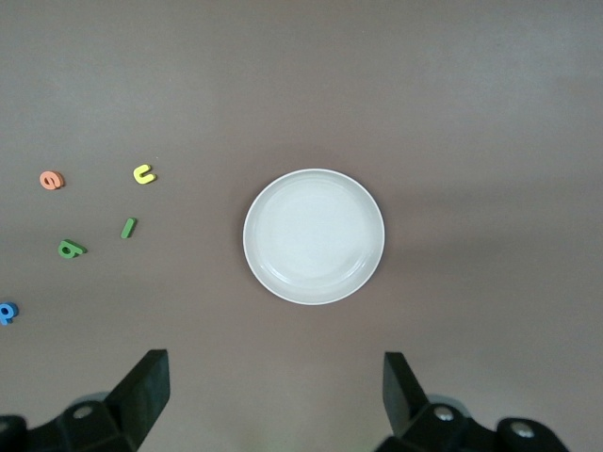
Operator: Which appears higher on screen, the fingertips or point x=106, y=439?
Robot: In the image, the fingertips appear higher than point x=106, y=439.
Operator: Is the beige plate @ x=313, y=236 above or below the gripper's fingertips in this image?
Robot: The beige plate @ x=313, y=236 appears above the gripper's fingertips in the image.
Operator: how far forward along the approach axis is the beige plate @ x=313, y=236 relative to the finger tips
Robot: 36.9cm ahead.
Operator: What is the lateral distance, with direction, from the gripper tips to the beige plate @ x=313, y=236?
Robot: Should be 2.8cm right.
